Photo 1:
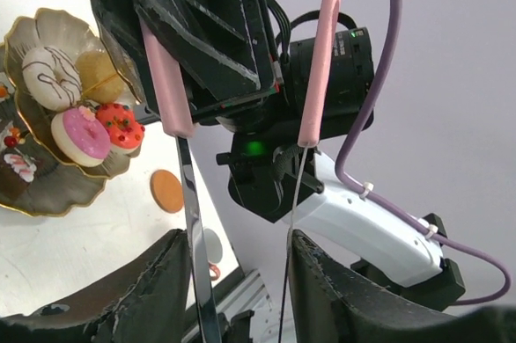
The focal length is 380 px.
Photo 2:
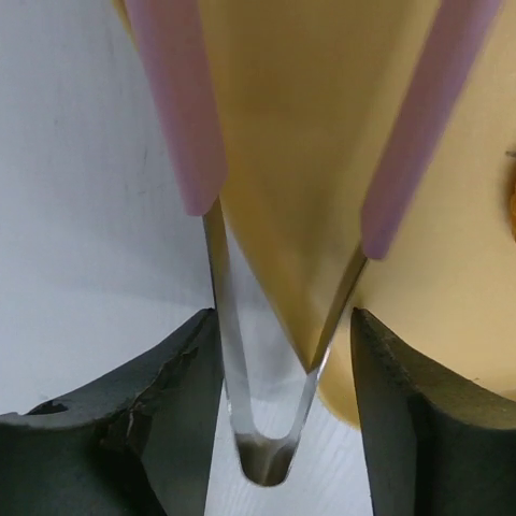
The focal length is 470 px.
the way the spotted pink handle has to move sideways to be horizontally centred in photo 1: right.
